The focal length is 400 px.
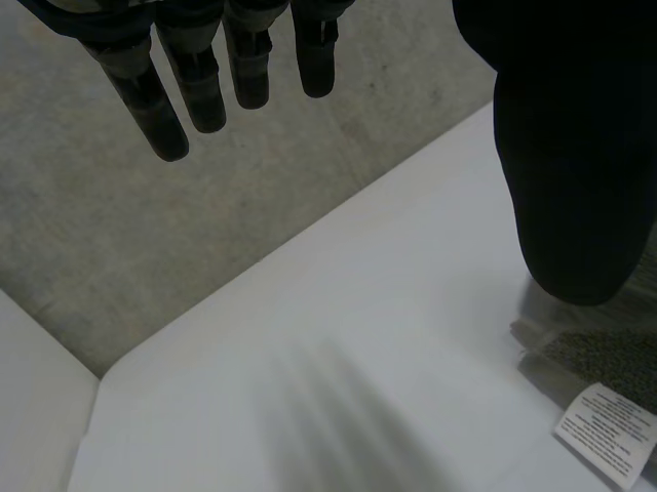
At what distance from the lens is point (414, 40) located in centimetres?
71.9

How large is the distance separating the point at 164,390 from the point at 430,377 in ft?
1.145

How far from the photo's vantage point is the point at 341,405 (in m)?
0.334

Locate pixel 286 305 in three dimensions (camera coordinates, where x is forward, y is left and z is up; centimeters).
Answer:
(52.3, 5.5, -7.3)

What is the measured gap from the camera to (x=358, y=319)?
0.422 meters

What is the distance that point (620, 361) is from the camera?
25.2 cm

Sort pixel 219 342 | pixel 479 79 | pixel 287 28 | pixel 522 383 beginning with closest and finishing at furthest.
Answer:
pixel 522 383
pixel 219 342
pixel 287 28
pixel 479 79

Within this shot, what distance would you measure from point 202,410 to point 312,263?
24.8cm

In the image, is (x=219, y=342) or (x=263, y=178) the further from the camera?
(x=263, y=178)

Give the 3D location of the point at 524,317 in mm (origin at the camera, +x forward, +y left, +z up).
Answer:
(318, -154, -54)

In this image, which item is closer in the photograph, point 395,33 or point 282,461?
point 282,461

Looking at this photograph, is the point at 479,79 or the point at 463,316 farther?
the point at 479,79

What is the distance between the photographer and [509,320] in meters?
0.322

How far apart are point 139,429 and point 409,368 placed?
326mm

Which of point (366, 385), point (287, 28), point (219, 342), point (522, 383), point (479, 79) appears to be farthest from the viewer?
point (479, 79)

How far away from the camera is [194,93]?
0.146m

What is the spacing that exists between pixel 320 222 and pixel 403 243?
0.781 feet

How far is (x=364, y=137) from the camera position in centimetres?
73.2

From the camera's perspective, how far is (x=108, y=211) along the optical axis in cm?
60.8

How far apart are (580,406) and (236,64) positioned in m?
0.261

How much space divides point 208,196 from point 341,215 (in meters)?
0.222

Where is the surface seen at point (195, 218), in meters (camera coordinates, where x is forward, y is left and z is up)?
(0.658, 0.219, 0.050)

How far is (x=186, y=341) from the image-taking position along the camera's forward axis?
58.7cm
